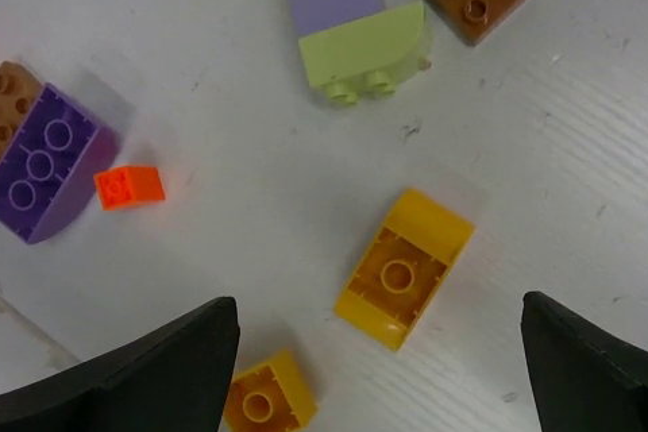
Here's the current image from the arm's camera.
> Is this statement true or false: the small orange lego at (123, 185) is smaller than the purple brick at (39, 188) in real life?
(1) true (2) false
1
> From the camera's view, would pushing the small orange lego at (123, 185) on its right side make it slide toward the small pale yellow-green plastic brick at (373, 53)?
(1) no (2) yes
1
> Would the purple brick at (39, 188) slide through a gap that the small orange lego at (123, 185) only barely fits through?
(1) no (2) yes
1
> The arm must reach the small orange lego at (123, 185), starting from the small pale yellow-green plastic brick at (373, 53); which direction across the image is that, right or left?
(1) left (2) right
1
